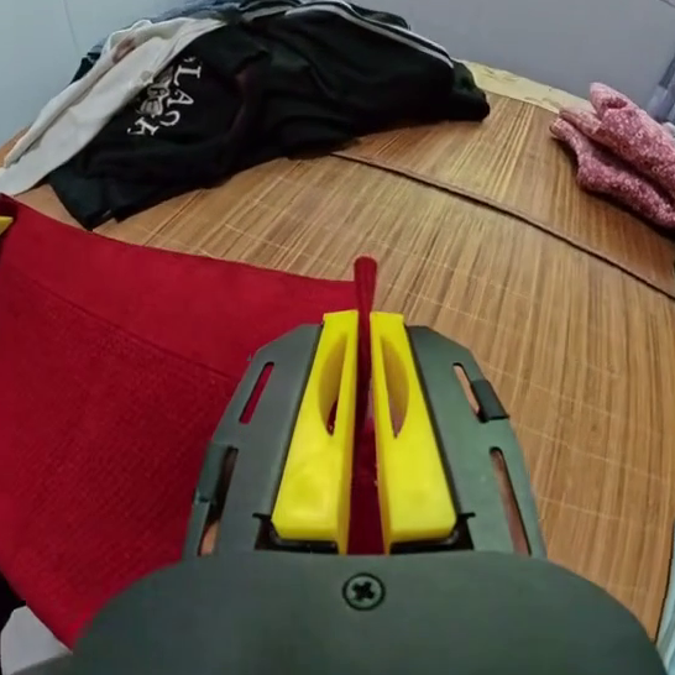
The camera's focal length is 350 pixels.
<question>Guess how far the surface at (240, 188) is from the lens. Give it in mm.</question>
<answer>Roughly 542 mm.</answer>
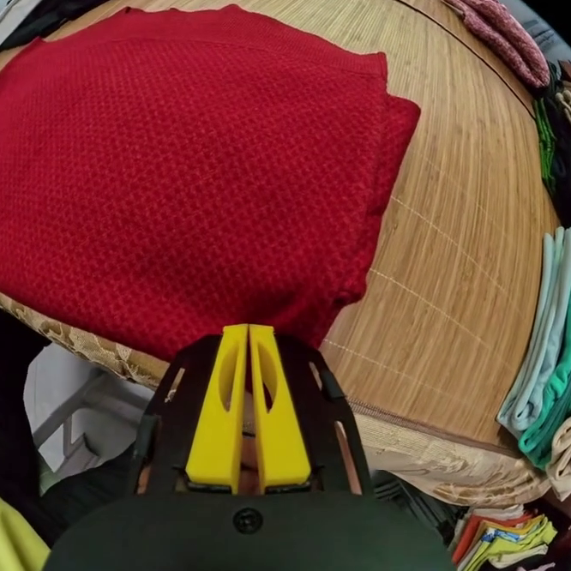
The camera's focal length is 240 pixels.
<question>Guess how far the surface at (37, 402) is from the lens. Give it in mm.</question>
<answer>Roughly 642 mm.</answer>
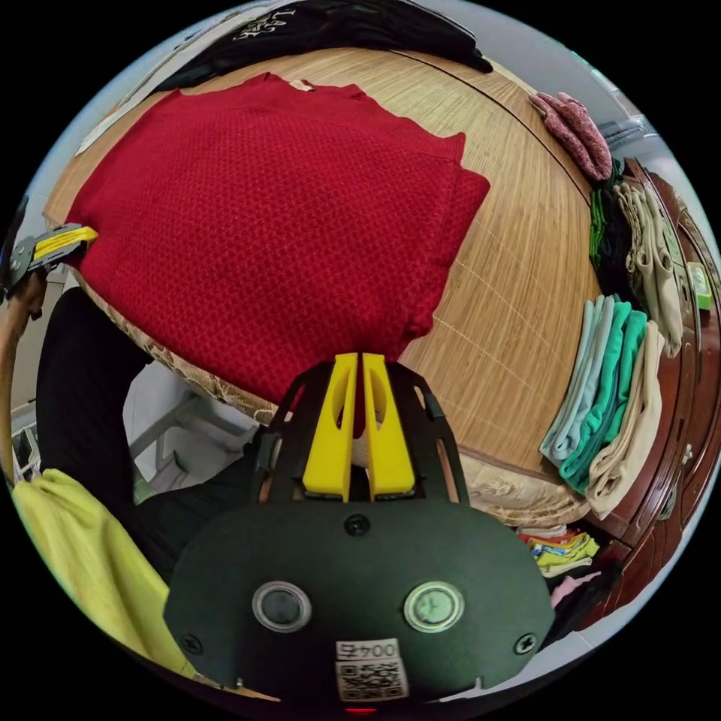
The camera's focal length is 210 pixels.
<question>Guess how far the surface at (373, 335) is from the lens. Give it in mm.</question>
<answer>Roughly 157 mm.</answer>
